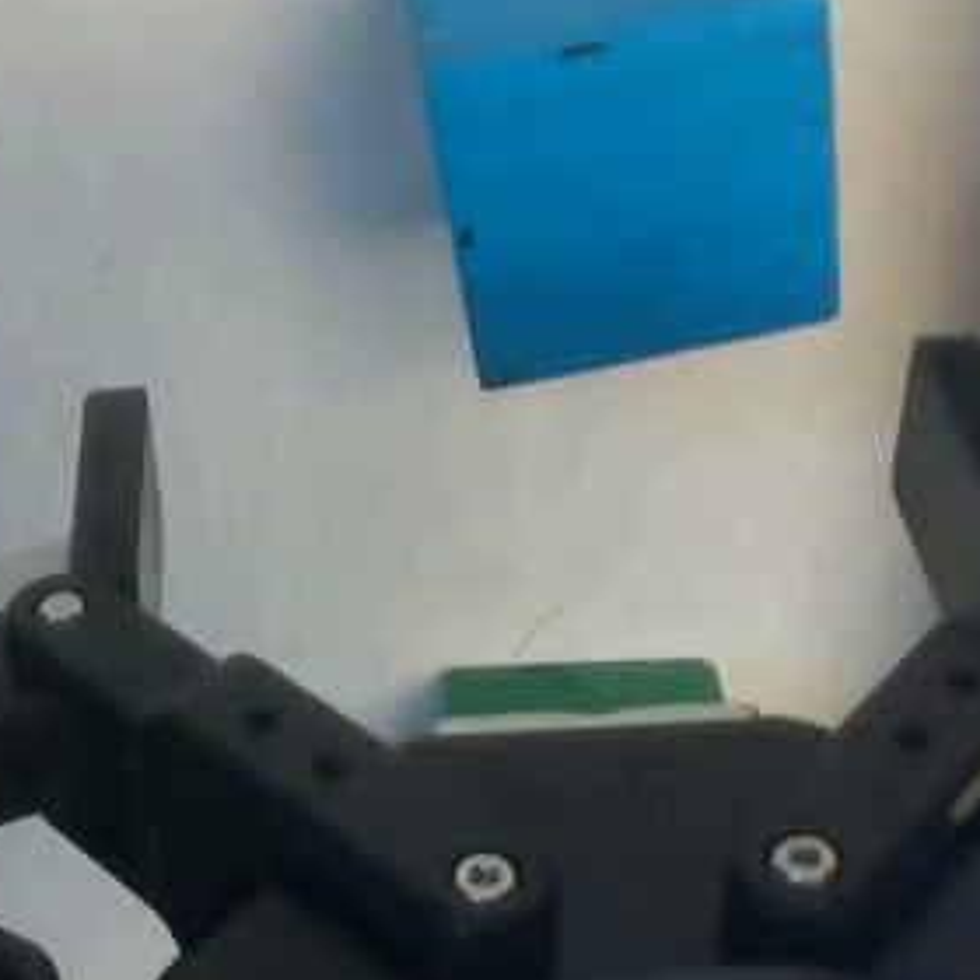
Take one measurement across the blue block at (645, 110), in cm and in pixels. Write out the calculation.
Physical size: about 5.1 cm
Edges: (430, 155), (835, 72)
Apparent size = sqrt((835 - 430)^2 + (155 - 72)^2) = 413 px
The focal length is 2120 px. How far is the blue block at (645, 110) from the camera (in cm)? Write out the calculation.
Depth = focal length * physical size / apparent size = 2120 * 5.1 / 413 = 26.2 cm
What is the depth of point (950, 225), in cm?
33.8
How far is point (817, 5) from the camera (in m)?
0.263
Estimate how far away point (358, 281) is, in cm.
34.3
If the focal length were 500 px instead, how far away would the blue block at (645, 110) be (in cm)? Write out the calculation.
Depth = focal length * physical size / apparent size = 500 * 5.1 / 413 = 6.2 cm
